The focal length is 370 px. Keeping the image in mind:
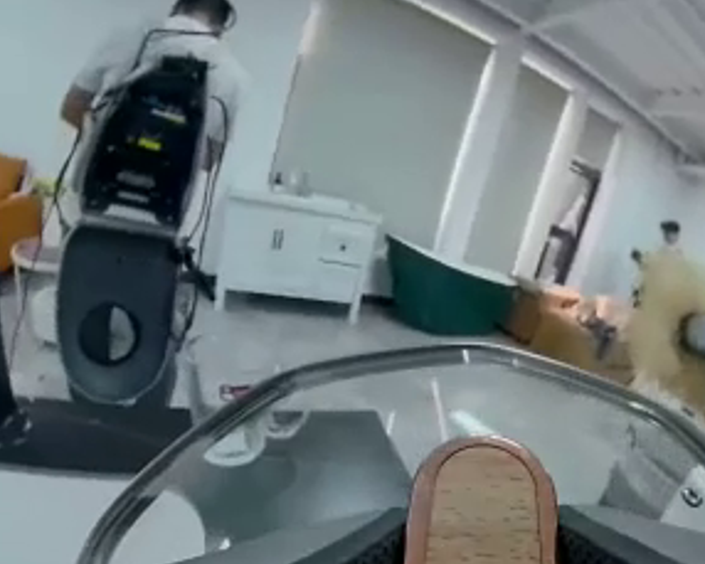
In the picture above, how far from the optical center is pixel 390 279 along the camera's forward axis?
2.966 metres

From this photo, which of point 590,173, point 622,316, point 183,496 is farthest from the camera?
point 590,173

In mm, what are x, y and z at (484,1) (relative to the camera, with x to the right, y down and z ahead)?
(884, -2286, 2532)

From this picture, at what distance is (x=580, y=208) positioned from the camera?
3.576 meters

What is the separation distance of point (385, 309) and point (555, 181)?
2.222 meters

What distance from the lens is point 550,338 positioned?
2623 mm

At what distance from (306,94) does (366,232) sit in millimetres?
1208

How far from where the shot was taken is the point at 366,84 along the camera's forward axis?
2.905 metres

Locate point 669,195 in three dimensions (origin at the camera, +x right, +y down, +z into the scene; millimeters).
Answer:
(4012, -1291, 3707)

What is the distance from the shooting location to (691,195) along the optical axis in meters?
3.590

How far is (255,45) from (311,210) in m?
1.346

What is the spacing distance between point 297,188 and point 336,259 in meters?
0.635

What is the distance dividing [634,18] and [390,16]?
192.1cm

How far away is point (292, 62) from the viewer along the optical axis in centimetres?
272.5

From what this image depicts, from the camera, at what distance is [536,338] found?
2780 mm

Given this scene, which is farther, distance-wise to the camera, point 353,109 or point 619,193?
point 619,193

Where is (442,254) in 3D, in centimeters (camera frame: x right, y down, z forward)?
(81.6, -26.2, 339.7)

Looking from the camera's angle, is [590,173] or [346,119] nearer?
[346,119]

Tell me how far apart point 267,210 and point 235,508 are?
7.573 feet

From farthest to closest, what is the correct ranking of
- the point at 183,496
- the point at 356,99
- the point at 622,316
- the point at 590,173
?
the point at 590,173
the point at 356,99
the point at 622,316
the point at 183,496

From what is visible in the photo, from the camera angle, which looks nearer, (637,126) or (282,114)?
(282,114)

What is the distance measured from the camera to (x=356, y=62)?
283.6 centimetres

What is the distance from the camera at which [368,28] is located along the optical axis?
277.3 cm
